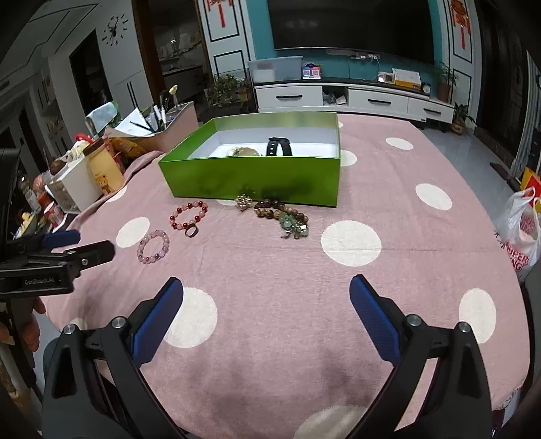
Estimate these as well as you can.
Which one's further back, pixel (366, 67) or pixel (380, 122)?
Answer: pixel (366, 67)
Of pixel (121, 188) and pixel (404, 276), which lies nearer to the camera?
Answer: pixel (404, 276)
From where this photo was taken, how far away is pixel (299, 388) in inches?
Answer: 5.0
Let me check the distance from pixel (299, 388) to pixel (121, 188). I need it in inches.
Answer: 20.9
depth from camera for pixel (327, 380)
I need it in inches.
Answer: 5.1
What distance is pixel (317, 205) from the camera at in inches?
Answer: 11.0
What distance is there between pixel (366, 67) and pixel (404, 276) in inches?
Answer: 87.3
